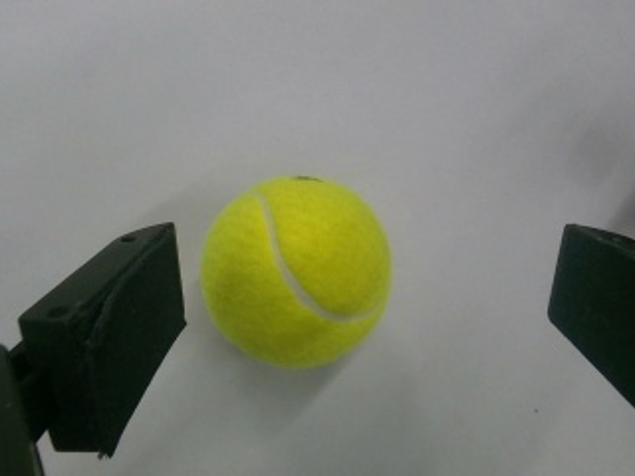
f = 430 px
<question>How far into the scene is the tennis ball @ x=296, y=270, counting from the camera? Reply in plain English.</question>
<answer>12.4 cm, roughly.</answer>
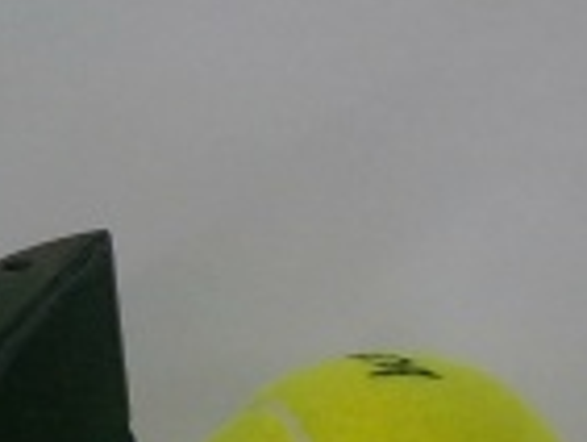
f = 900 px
<question>How far into the scene is the spot at pixel x=330, y=289, counting from the camera? Reply in plain English.</question>
<answer>19.1 cm, roughly.</answer>
